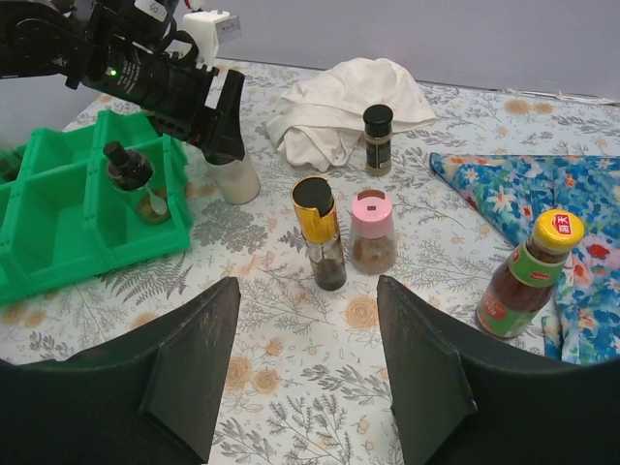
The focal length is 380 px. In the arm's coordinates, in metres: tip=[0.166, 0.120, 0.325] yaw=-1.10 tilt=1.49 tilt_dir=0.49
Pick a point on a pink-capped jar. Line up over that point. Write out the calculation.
Pink-capped jar: at (372, 233)
Going straight down, the gripper lands at: (355, 423)
Error right in the image: about 0.035 m
Error up in the image: about 0.183 m
Image right, in the arm's axes = (cos(yaw), sin(yaw)) = (cos(-1.10), sin(-1.10)) = (0.454, -0.891)
Image up, in the arm's axes = (-sin(yaw), cos(yaw)) = (0.891, 0.454)
Move = error right * image right + error up * image up = 0.035 * (0.454, -0.891) + 0.183 * (0.891, 0.454) = (0.179, 0.052) m
Goal = tip + move = (0.166, 0.120) + (0.179, 0.052) = (0.345, 0.172) m
Length of the move = sqrt(0.179^2 + 0.052^2) = 0.186 m
Lined up before the move (within 0.02 m)? 0.186 >= 0.02, so no
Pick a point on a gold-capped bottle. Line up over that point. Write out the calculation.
Gold-capped bottle: at (318, 233)
Going straight down, the gripper lands at: (355, 423)
Error right in the image: about -0.021 m
Error up in the image: about 0.157 m
Image right, in the arm's axes = (cos(yaw), sin(yaw)) = (cos(-1.10), sin(-1.10)) = (0.454, -0.891)
Image up, in the arm's axes = (-sin(yaw), cos(yaw)) = (0.891, 0.454)
Move = error right * image right + error up * image up = -0.021 * (0.454, -0.891) + 0.157 * (0.891, 0.454) = (0.130, 0.090) m
Goal = tip + move = (0.166, 0.120) + (0.130, 0.090) = (0.296, 0.210) m
Length of the move = sqrt(0.130^2 + 0.090^2) = 0.158 m
Lined up before the move (within 0.02 m)? 0.158 >= 0.02, so no
